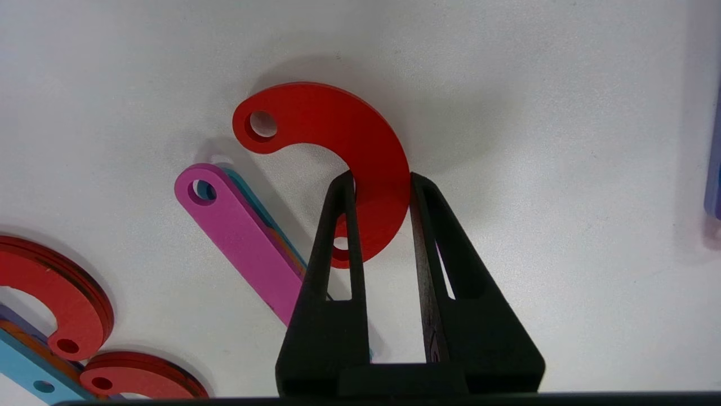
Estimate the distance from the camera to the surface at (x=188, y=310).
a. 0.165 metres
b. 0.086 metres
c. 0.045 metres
a.
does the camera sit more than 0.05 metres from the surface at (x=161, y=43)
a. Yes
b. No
a.
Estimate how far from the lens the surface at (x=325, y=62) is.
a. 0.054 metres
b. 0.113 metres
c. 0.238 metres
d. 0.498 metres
b.
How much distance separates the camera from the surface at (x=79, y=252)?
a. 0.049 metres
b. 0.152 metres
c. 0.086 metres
b.
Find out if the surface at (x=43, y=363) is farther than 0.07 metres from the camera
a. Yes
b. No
a.
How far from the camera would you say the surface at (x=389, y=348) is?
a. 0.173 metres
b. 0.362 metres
a.
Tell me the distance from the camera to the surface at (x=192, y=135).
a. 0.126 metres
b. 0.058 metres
a.
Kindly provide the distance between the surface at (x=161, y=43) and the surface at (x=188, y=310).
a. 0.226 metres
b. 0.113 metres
b.
